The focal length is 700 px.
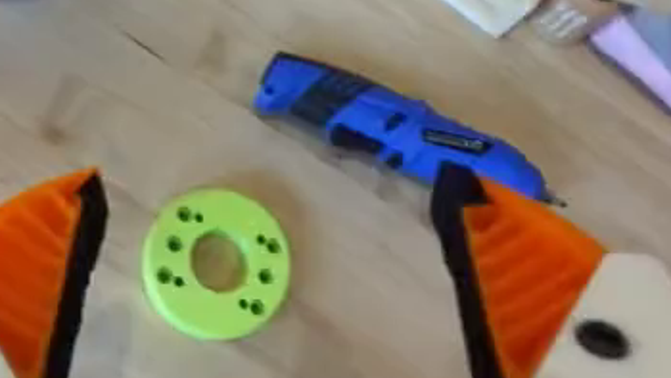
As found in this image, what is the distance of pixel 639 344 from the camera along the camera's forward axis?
0.441ft

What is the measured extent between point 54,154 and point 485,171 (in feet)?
0.91

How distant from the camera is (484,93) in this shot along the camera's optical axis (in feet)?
1.79

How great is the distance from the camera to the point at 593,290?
0.492ft

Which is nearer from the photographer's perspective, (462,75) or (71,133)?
(71,133)

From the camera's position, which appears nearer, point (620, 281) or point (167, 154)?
point (620, 281)

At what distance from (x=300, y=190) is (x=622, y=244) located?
253 mm

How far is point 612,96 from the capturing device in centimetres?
59.1

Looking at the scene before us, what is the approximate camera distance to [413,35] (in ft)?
1.76

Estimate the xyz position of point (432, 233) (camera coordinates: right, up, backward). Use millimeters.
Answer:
(65, -30, -496)

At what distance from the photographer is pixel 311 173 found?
18.71 inches

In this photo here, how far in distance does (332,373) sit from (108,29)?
264 mm

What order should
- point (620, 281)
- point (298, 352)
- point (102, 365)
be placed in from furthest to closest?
1. point (298, 352)
2. point (102, 365)
3. point (620, 281)

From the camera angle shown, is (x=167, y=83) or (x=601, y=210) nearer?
(x=167, y=83)

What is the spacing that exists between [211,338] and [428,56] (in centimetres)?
26.5

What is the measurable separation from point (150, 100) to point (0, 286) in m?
0.32

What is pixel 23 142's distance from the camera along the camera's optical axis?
0.41 m

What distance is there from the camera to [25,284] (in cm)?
14.4

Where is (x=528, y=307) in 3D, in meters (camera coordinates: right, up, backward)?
(0.038, -0.024, -0.149)

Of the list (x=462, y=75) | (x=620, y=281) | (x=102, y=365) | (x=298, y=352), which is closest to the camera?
(x=620, y=281)

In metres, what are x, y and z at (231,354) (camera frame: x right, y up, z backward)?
(-0.063, -0.099, -0.424)

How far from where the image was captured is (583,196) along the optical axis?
0.55m

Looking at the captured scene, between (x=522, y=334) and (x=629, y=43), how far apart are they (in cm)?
49.5
